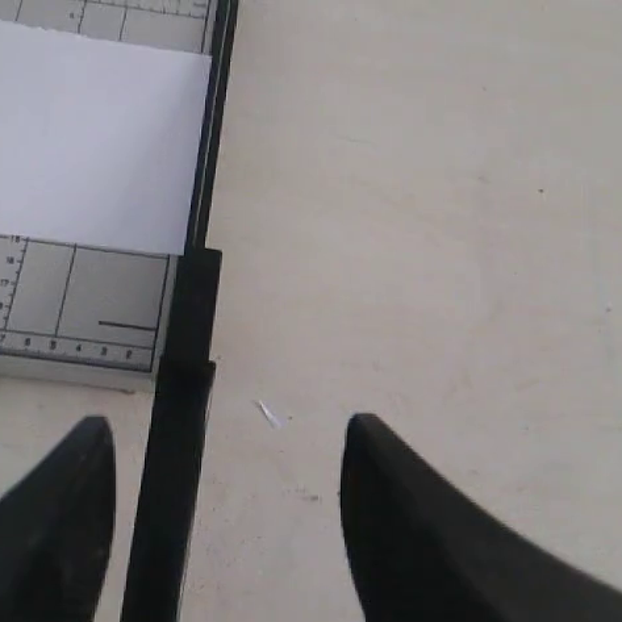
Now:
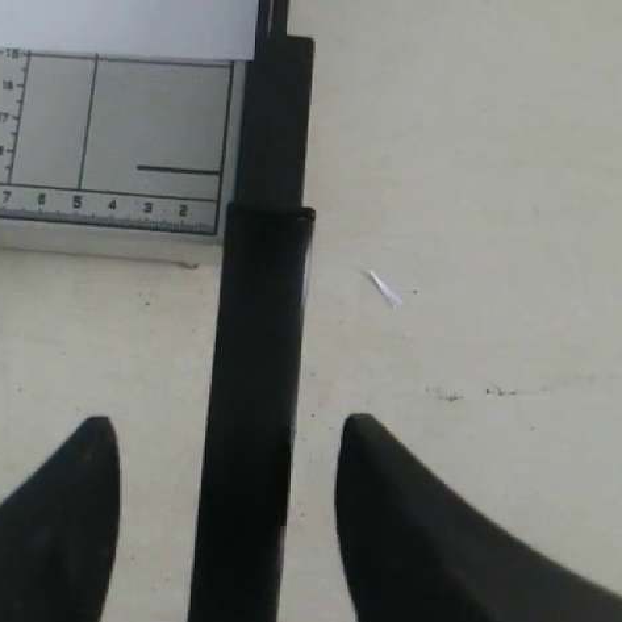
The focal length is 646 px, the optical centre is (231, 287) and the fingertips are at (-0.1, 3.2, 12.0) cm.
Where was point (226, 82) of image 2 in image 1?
[164, 268]
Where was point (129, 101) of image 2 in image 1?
[96, 277]
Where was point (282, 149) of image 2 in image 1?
[197, 319]
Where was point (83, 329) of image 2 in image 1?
[43, 438]
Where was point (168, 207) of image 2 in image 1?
[118, 351]
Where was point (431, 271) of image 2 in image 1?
[302, 403]
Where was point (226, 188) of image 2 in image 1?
[159, 342]
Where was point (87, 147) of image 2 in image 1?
[63, 307]
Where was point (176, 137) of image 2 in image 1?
[127, 303]
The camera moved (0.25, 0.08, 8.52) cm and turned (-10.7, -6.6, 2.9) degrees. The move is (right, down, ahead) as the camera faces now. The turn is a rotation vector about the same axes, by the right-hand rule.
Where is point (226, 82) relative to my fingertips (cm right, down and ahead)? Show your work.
Same point in image 1: (164, 268)
Lens distortion: small
Corrected for the turn = (164, 268) rotated by (10.7, 6.6, -2.9) degrees = (234, 147)
Parallax in y = 147 - 82 = 65 px
Pixels from centre = 147 - 287 = -140 px
Depth = (focal length * move down - pixels from centre * move ahead) / parallax = (646 * 0.08 - (-140) * 8.52) / 65 = (51.68 - (-1192.8)) / 65 = 1244.48 / 65 = 19.1 cm
Right of the camera = (x - centre x) * depth / focal length = (226 - 231) * 19.1 / 646 = -0.1 cm
Down from the camera = (y - centre y) * depth / focal length = (82 - 287) * 19.1 / 646 = -6.1 cm
Offset = (right, down, depth) - fingertips = (-0.1, -6.1, 19.1) - (-0.1, 3.2, 12.0) = (0.0, -9.3, 7.1) cm
Is that point where the fingertips would close? no
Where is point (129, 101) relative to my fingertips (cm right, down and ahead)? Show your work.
Same point in image 1: (96, 277)
Lens distortion: small
Corrected for the turn = (96, 277) rotated by (10.7, 6.6, -2.9) degrees = (167, 161)
Parallax in y = 161 - 101 = 60 px
Pixels from centre = 161 - 287 = -126 px
Depth = (focal length * move down - pixels from centre * move ahead) / parallax = (646 * 0.08 - (-126) * 8.52) / 60 = (51.68 - (-1073.52)) / 60 = 1125.2 / 60 = 18.8 cm
Right of the camera = (x - centre x) * depth / focal length = (129 - 231) * 18.8 / 646 = -3.0 cm
Down from the camera = (y - centre y) * depth / focal length = (101 - 287) * 18.8 / 646 = -5.4 cm
Offset = (right, down, depth) - fingertips = (-3.0, -5.4, 18.8) - (-0.1, 3.2, 12.0) = (-2.9, -8.6, 6.8) cm
Is that point where the fingertips would close? no
